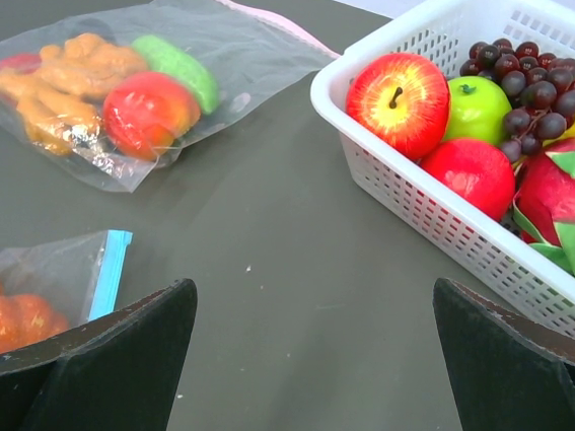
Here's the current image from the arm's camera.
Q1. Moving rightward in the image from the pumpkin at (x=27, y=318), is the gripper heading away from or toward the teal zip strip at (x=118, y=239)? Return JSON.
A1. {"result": "toward"}

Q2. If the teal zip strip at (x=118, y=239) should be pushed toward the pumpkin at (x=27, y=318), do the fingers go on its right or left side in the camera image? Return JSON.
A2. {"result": "right"}

